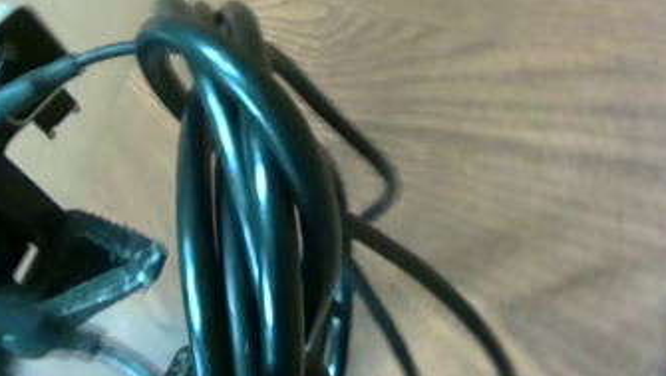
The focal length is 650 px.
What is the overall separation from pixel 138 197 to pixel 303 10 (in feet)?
0.933

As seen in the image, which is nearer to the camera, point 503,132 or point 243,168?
point 243,168

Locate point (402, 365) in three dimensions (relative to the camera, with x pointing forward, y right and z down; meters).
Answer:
(0.316, 0.032, 0.083)

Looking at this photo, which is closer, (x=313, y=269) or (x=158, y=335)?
(x=313, y=269)

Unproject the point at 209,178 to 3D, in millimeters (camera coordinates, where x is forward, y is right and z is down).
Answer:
(83, -16, -1)

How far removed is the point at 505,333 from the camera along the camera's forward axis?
280 millimetres

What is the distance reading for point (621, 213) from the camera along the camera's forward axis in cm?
25.9

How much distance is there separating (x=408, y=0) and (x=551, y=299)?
222mm

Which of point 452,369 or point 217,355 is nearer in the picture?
point 217,355

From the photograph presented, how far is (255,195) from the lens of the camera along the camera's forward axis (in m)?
0.079

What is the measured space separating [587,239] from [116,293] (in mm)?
184

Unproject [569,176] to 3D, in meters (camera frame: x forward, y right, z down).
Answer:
(0.282, 0.099, -0.006)

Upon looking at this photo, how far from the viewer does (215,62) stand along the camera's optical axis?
80 millimetres

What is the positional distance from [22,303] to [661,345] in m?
0.236

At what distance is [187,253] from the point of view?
0.267 feet

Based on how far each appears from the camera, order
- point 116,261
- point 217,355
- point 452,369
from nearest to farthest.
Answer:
point 217,355 → point 116,261 → point 452,369

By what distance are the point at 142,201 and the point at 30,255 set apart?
389mm

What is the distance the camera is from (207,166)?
0.084 meters

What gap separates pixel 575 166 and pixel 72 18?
0.765 meters

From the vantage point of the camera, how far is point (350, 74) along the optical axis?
0.437 metres

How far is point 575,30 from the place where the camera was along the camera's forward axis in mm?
304

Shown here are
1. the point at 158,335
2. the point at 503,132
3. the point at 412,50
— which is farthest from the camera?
the point at 158,335

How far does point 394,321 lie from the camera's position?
0.330 meters
